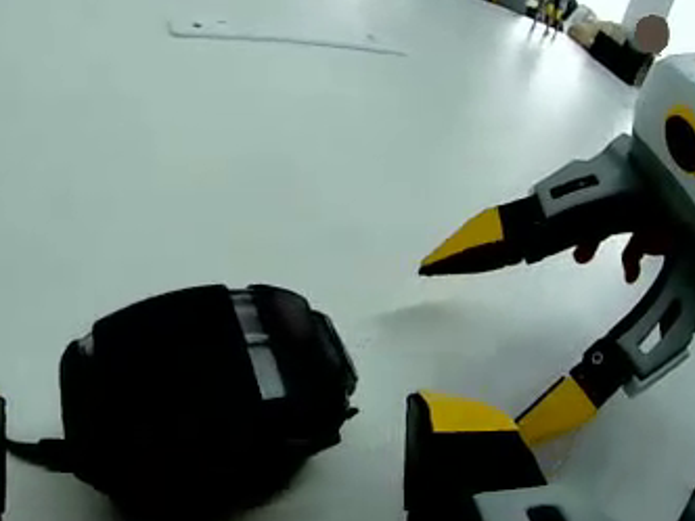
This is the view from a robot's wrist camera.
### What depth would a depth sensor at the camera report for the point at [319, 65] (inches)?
about 17.1 inches

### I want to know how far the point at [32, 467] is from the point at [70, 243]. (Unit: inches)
about 4.7 inches

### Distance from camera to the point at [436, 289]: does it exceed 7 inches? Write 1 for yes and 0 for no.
1

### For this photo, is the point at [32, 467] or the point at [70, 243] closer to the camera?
the point at [32, 467]

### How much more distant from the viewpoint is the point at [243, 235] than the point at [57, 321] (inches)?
about 3.0 inches

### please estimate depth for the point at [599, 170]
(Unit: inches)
about 7.8 inches

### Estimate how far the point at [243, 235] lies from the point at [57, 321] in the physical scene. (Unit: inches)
about 4.4 inches

